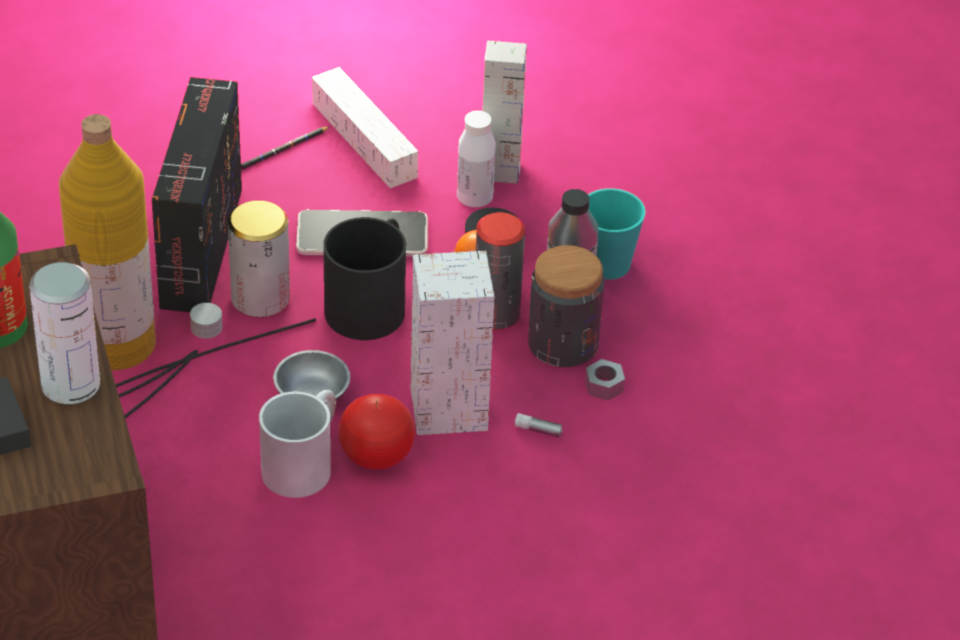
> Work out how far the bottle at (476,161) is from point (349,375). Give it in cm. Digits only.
34
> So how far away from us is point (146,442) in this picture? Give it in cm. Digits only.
278
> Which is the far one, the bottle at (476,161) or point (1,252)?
bottle at (476,161)
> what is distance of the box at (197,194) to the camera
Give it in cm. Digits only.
282
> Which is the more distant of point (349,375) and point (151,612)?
point (349,375)
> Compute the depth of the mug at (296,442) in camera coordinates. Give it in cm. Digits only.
267
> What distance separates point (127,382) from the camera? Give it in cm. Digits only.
284
